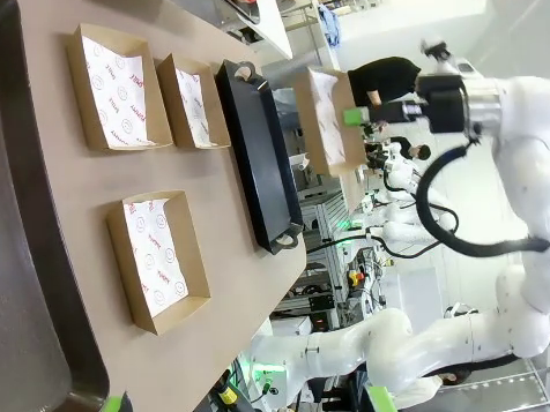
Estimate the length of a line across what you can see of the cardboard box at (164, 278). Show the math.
Real size ≈ 15.5 cm
Opposite edges: (143, 194), (176, 324)
Size in pixels = √((176 − 143)² + (324 − 194)²) = 134 px
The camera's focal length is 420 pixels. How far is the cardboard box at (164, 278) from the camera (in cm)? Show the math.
Distance from the camera = focal length × real size / size in pixels = 420 × 15.5 / 134 = 48.6 cm
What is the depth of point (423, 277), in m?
2.385
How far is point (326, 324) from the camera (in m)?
2.755
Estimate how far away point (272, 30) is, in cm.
129.7
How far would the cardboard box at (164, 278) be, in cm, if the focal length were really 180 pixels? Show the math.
Distance from the camera = focal length × real size / size in pixels = 180 × 15.5 / 134 = 20.8 cm
